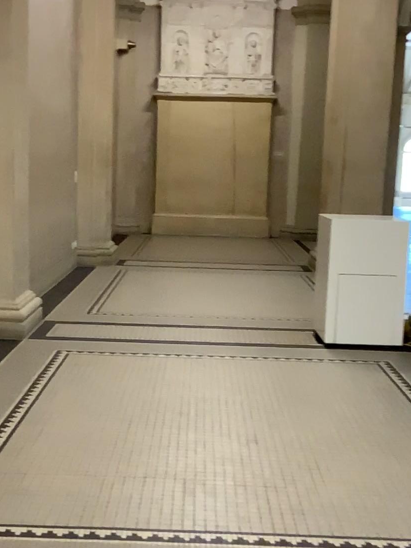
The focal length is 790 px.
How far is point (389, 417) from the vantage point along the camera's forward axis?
176 inches

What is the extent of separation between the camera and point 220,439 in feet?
13.1

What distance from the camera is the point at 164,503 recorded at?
10.6 ft

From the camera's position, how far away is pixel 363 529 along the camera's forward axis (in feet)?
10.1

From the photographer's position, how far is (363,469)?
145 inches

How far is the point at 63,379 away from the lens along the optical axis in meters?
4.91
